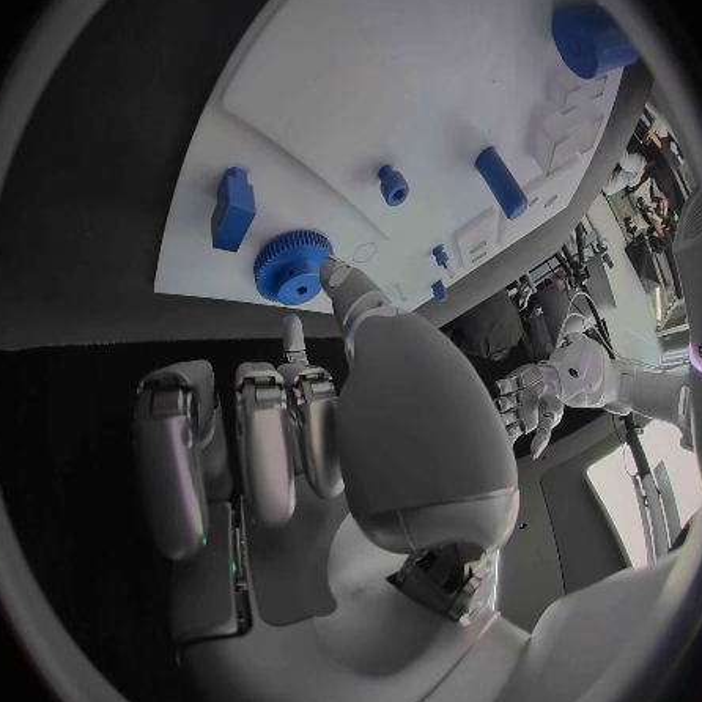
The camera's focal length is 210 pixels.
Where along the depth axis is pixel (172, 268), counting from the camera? 94 mm
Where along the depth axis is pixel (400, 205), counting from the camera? 116 mm
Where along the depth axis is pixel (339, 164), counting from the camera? 77 mm
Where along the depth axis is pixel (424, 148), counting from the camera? 83 mm
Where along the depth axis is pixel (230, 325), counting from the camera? 183 mm
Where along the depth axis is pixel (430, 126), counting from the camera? 72 mm
